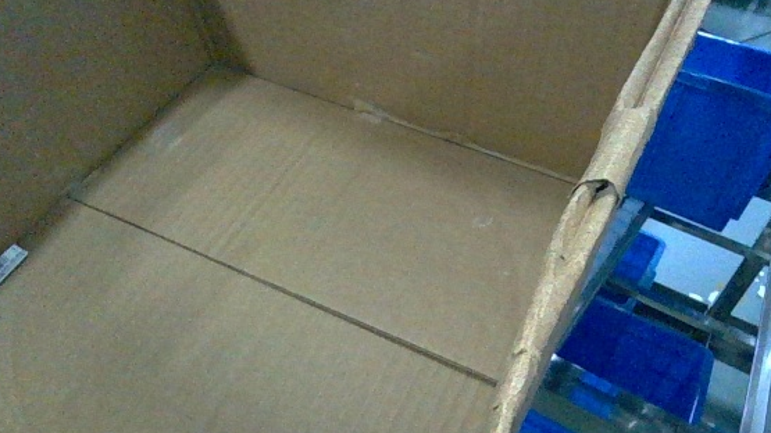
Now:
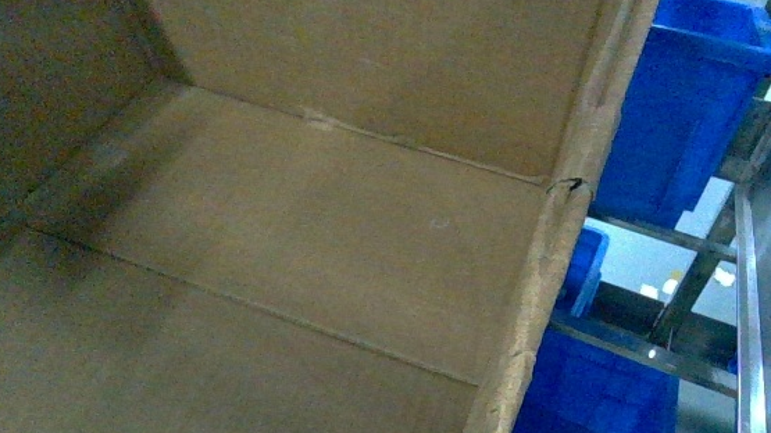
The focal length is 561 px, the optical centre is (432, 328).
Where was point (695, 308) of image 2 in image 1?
[735, 312]
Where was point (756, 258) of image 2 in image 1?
out of view
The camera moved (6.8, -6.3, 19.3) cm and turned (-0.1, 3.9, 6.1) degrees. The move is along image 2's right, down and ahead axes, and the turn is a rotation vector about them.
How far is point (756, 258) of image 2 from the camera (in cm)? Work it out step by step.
Match in image 1: out of view, so can't triangulate
Depth ≈ 62.2 cm
